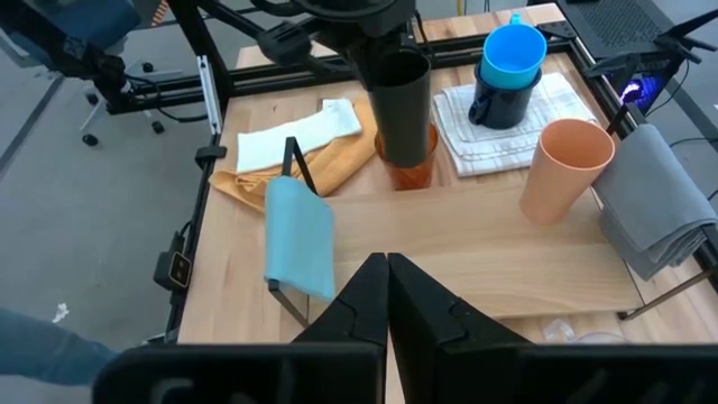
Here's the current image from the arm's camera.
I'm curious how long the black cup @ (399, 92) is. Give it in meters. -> 0.148
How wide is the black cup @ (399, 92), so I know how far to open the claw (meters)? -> 0.066
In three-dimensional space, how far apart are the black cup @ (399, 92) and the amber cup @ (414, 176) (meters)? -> 0.175
